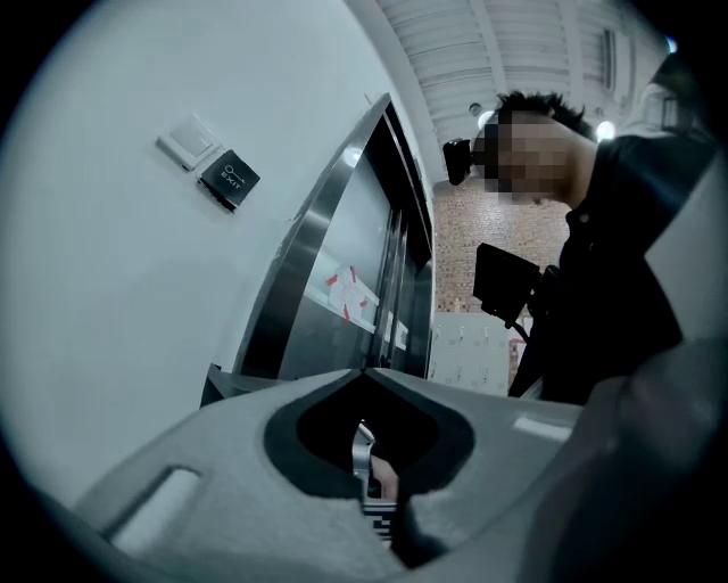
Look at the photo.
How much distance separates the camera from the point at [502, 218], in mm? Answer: 2712 mm
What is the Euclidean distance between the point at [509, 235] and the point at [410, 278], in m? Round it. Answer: 2.24 m
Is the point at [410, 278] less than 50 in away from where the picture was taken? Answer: no
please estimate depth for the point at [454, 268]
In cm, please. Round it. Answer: 271 cm
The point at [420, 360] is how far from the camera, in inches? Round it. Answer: 71 in
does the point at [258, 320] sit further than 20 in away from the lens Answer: no
